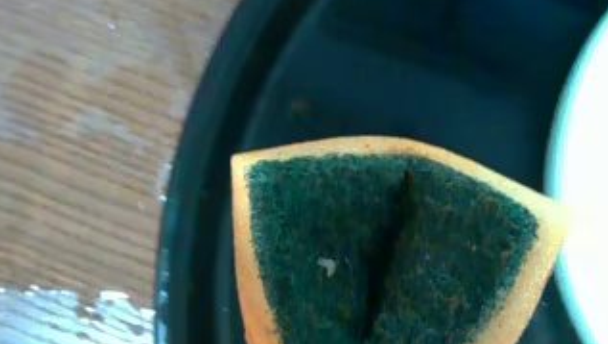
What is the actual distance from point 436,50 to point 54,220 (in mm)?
131

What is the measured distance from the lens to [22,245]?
196mm

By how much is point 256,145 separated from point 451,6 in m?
0.08

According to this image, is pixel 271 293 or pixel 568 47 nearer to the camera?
pixel 271 293

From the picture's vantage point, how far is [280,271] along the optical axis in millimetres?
93

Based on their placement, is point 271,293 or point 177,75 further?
point 177,75

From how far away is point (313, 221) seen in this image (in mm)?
96

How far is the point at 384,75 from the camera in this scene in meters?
0.20

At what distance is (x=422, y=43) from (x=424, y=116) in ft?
0.08

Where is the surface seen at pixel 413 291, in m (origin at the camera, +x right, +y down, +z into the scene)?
(0.016, 0.018, 0.092)

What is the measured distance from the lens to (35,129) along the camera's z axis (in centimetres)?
19.8

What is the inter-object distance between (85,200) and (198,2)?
0.07 meters

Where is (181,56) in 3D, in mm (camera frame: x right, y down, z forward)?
(-38, -36, 201)

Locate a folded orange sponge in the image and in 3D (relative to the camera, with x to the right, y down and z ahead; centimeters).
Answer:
[394,289], at (1.4, 1.7, 9.2)

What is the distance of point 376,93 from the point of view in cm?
20.0

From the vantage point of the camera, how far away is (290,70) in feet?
0.65

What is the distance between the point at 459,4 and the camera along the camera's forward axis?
202mm

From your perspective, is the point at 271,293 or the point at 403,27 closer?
the point at 271,293
